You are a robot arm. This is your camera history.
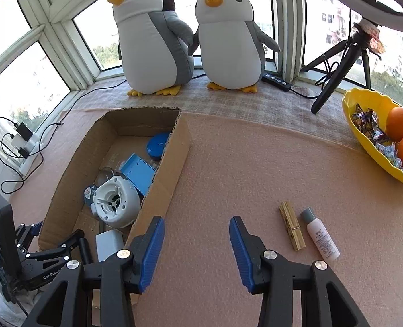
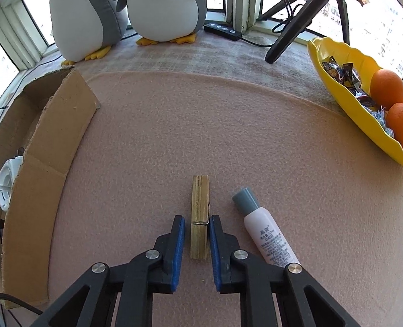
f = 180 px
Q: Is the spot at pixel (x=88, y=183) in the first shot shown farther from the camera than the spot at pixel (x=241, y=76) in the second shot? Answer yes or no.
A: Yes
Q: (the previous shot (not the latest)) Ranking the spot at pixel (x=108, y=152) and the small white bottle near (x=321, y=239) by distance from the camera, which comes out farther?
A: spot at pixel (x=108, y=152)
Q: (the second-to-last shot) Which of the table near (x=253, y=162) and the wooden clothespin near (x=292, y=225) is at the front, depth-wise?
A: wooden clothespin
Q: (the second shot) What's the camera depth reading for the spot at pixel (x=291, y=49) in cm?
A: 22.3
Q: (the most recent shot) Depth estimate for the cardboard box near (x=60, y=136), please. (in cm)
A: 12.8
